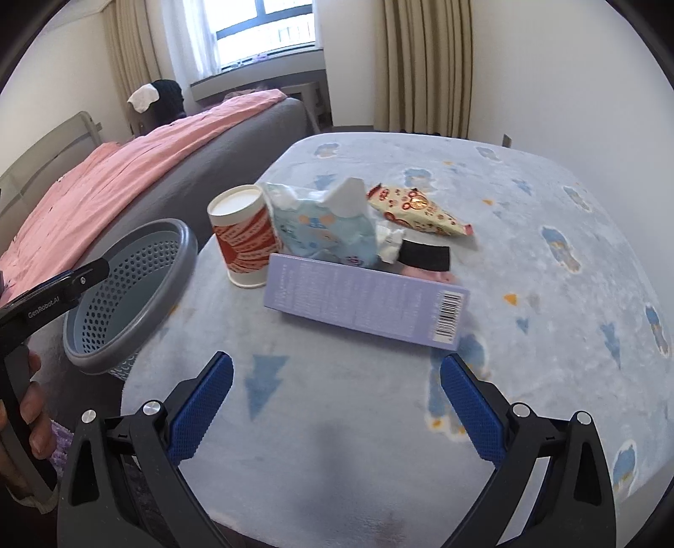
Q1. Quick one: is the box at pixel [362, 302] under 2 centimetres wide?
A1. No

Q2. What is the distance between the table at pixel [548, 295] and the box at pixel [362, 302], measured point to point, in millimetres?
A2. About 198 millimetres, straight-line.

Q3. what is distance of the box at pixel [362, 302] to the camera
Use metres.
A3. 0.18 metres.

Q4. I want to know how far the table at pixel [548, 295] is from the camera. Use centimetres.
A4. Around 20 centimetres.

